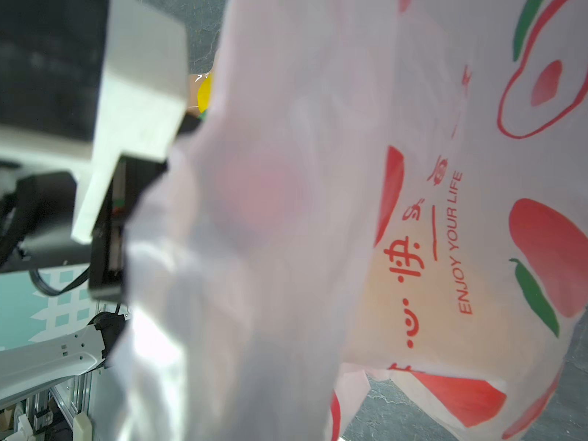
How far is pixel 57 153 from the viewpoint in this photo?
0.190 ft

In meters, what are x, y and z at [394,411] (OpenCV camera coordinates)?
(0.122, 0.221, 0.331)

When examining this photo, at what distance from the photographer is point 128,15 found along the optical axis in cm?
5.3

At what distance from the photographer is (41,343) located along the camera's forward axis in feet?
1.087

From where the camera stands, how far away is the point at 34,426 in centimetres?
93.8

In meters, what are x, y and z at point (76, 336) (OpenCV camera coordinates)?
(-0.354, 0.177, 0.372)

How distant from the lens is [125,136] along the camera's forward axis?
0.060 m

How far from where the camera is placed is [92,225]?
0.098 metres

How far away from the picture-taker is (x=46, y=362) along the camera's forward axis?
329 millimetres

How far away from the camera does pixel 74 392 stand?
0.784m

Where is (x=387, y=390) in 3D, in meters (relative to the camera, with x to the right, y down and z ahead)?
(0.116, 0.200, 0.334)

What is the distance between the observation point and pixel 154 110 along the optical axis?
56 mm
